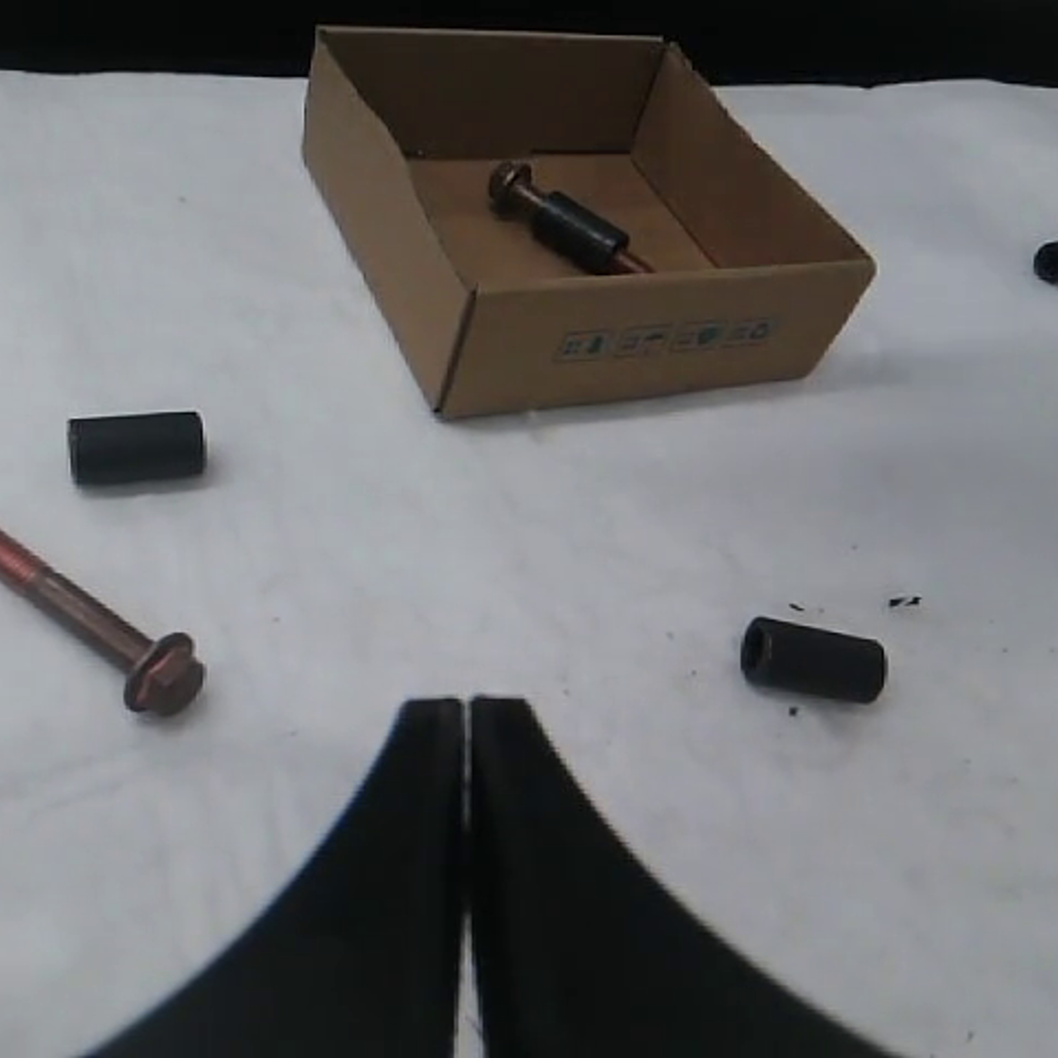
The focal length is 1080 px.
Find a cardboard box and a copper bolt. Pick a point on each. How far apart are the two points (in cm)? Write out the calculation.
Cardboard box: pixel (417, 111), depth ≈ 40.5 cm
Copper bolt: pixel (514, 197), depth ≈ 40.6 cm
Offset in the image plane ≈ 4.8 cm
Depth offset = 40.6 - 40.5 = 0.1 cm
Total distance = sqrt(offset in the image plane^2 + depth offset^2) = sqrt(4.8^2 + 0.1^2) = 4.8 cm
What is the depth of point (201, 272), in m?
0.350
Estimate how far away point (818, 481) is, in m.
0.352
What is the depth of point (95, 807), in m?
0.227
